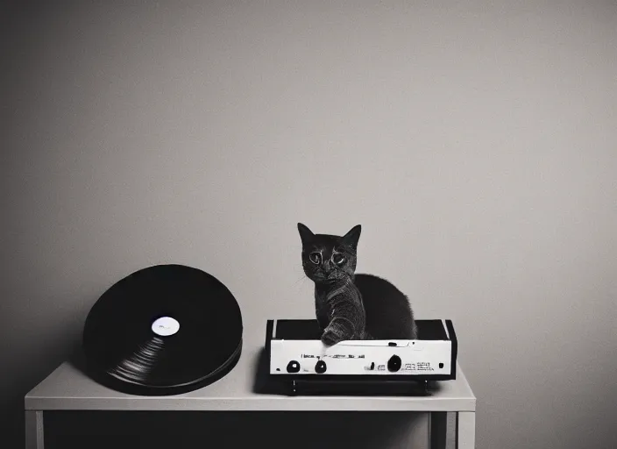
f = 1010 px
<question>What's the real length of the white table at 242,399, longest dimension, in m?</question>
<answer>~0.80 metres</answer>
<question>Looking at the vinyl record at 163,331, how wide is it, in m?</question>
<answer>~0.30 metres</answer>
